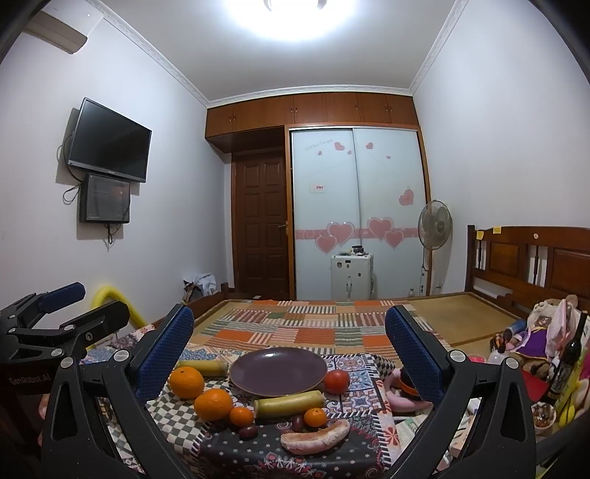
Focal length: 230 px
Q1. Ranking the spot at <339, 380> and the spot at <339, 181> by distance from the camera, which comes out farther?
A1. spot at <339, 181>

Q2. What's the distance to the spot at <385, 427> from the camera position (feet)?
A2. 0.8

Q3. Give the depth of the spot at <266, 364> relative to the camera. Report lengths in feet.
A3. 1.5

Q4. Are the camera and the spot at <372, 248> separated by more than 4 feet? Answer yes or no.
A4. Yes

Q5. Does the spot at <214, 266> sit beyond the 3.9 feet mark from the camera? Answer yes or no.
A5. Yes

